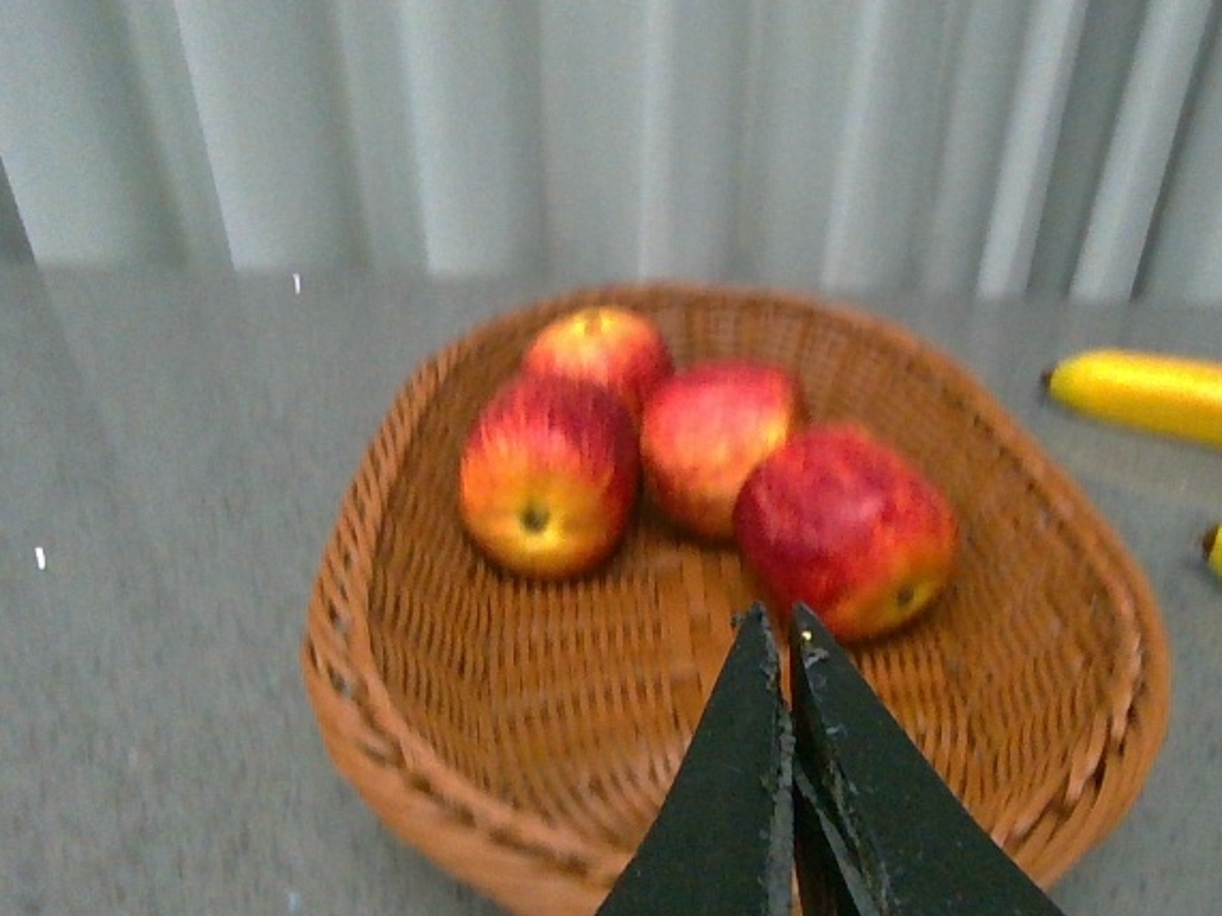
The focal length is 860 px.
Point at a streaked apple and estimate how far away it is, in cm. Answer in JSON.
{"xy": [844, 527], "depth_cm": 26.5}
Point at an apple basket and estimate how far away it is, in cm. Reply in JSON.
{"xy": [506, 715], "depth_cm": 26.2}
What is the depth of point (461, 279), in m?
0.648
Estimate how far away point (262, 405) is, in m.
0.464
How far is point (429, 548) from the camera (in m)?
0.291
